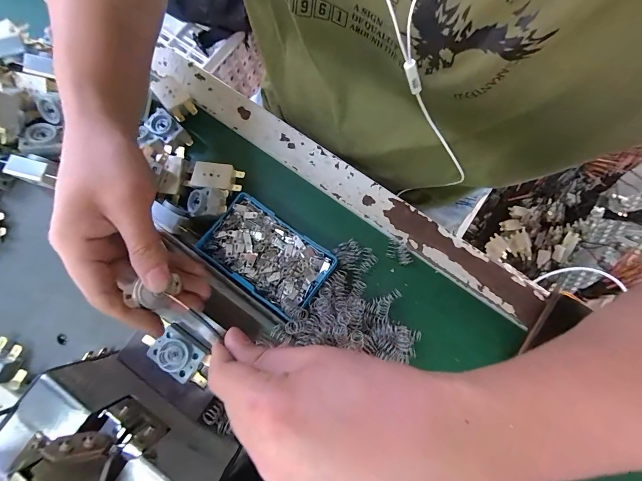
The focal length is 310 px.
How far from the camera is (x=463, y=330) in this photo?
288 millimetres

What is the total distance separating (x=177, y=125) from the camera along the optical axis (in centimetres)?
31.5

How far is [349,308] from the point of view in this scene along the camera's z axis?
27.7cm

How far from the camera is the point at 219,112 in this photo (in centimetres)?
33.6

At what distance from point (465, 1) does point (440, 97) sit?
0.073 meters

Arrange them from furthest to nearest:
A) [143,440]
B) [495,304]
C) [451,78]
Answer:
1. [495,304]
2. [451,78]
3. [143,440]

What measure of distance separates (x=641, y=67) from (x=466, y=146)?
0.129 metres

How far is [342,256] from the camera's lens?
0.300m

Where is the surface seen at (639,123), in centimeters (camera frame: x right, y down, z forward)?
(17.8, -6.6, 17.1)

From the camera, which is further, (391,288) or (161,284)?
(391,288)

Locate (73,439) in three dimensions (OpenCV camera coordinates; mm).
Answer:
(-137, 110, 170)

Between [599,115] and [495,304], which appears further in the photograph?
[495,304]

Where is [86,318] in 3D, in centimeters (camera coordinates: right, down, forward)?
(-20.6, 6.8, 27.0)

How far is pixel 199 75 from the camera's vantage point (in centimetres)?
34.6

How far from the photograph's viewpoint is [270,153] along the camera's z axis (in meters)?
0.326

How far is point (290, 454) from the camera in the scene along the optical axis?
131 mm

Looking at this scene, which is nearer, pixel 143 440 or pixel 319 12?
pixel 143 440

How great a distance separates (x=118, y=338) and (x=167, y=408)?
0.083 m

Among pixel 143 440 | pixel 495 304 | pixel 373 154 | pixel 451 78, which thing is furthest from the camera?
pixel 373 154

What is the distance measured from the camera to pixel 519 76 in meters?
0.193

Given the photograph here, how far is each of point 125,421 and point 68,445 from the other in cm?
2.8

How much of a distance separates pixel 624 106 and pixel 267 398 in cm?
24.4

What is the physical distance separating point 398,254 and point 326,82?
178 millimetres
